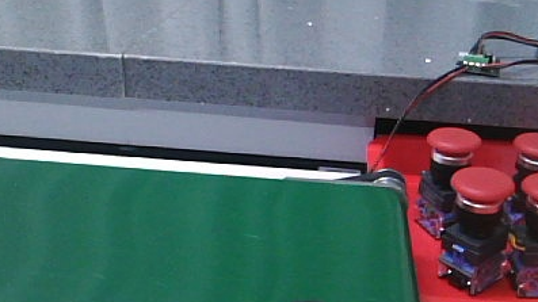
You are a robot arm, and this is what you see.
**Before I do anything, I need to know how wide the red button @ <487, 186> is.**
around 3.7 centimeters

